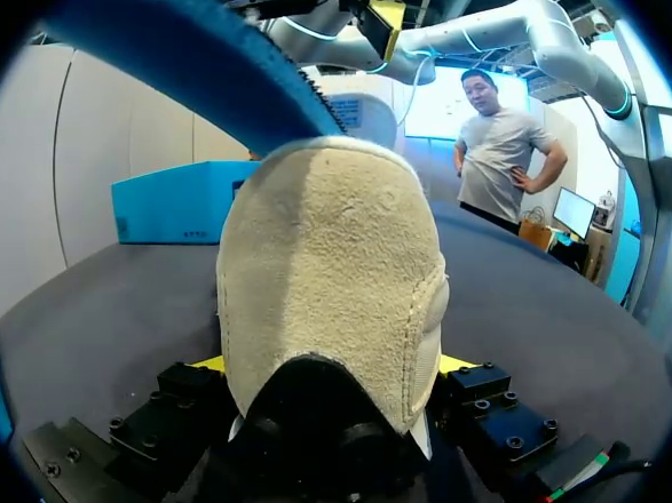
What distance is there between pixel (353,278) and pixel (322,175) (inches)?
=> Approximately 1.3in.
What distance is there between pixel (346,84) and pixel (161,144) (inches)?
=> Approximately 72.7in.
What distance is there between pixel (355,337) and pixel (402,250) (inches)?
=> Approximately 1.2in.
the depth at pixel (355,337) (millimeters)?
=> I'd estimate 66mm.
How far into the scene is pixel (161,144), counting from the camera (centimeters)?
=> 159.6cm.
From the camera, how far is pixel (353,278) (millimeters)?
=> Depth: 69mm.
